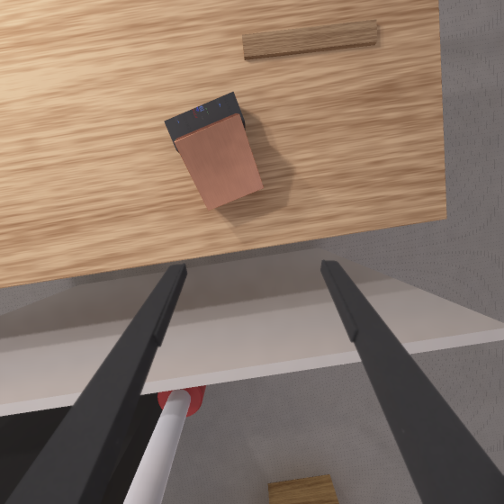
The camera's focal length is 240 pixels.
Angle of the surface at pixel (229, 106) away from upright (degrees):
90 deg
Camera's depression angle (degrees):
82 deg
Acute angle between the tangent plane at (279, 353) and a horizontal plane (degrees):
90 deg
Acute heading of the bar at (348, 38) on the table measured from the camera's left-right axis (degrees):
6 deg
